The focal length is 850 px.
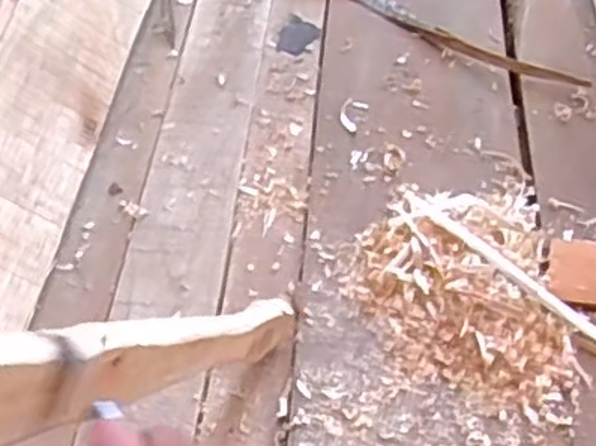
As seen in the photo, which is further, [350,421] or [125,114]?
[125,114]

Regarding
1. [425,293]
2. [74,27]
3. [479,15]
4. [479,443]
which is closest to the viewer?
[479,443]

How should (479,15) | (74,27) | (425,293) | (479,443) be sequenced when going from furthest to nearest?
(479,15)
(74,27)
(425,293)
(479,443)

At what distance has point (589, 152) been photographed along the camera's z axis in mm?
772

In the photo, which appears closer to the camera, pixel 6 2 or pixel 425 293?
pixel 425 293

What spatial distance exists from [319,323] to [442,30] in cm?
38.9

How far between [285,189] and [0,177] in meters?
0.244

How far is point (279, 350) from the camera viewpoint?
658mm

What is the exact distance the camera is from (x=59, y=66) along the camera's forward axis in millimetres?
806

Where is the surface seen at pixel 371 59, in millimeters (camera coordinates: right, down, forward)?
(77, -171, 879)

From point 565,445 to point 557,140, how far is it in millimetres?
307

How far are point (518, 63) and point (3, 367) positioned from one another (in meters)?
0.705

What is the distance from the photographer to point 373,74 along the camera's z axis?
2.828 ft

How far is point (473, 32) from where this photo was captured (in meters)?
0.909

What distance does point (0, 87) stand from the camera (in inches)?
29.44

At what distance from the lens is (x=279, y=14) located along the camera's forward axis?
0.950 metres

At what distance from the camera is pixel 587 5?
3.071ft

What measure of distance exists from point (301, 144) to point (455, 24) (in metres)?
0.246

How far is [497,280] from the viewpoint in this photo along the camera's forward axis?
2.169 feet

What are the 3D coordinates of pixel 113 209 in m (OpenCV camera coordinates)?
(-0.166, -0.012, 0.765)

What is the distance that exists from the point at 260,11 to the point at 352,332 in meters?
0.444

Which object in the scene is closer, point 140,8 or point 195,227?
point 195,227

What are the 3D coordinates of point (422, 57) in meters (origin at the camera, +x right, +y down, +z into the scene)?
(0.131, -0.173, 0.880)
